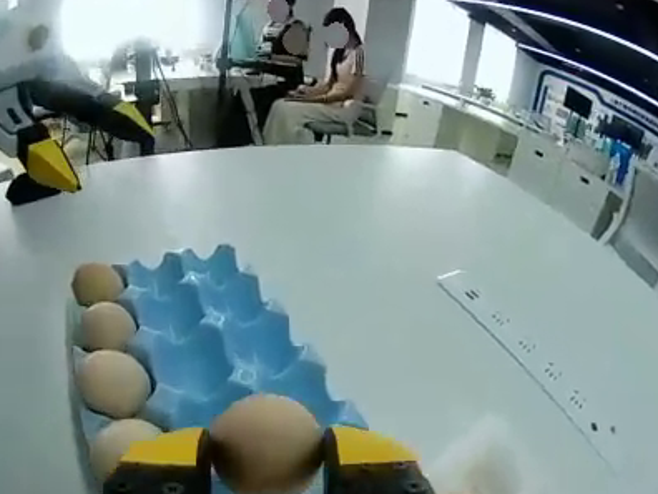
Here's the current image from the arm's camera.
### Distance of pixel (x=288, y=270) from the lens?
approximately 13.4 inches

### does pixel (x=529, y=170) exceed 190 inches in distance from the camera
no

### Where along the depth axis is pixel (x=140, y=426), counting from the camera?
approximately 5.2 inches

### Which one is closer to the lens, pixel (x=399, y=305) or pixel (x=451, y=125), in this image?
pixel (x=399, y=305)

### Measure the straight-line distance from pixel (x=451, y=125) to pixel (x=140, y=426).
approximately 129.8 inches

